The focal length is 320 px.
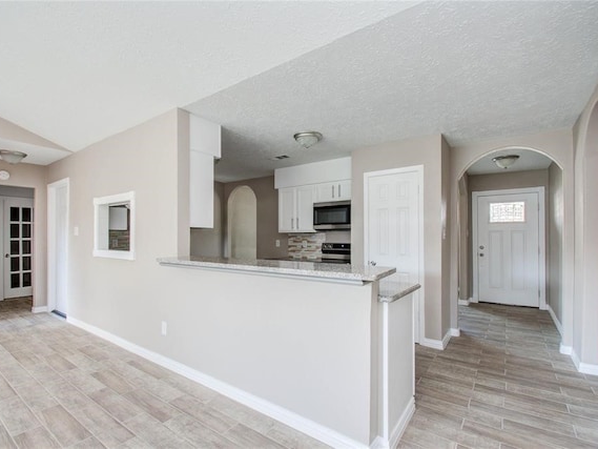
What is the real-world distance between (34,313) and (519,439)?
625 centimetres

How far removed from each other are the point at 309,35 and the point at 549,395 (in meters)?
3.23

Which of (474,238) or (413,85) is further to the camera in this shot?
(474,238)

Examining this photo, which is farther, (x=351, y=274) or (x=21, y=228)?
(x=21, y=228)

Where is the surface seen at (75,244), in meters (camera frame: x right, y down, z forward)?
(-3.11, 0.28, 4.32)

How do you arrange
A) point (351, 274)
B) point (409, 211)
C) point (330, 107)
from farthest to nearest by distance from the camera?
1. point (409, 211)
2. point (330, 107)
3. point (351, 274)

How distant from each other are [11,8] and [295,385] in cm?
316

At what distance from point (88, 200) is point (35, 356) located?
189cm

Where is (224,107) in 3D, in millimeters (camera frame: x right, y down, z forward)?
(-692, -1075, 2926)

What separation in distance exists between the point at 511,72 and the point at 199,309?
9.80ft

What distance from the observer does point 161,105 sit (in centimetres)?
294

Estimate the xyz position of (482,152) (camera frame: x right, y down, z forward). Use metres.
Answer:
(2.18, -0.85, 3.90)

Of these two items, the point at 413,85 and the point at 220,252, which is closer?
the point at 413,85

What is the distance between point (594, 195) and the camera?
9.57ft

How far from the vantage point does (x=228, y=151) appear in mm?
4406

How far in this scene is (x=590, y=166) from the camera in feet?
9.59

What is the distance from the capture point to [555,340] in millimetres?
3993

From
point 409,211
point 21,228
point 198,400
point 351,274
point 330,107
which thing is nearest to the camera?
point 351,274

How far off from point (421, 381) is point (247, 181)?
4.78 metres

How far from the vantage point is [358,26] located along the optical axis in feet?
6.05

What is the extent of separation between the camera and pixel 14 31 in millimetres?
2254

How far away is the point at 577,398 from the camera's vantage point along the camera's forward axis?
8.47 feet

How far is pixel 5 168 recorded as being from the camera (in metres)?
4.70
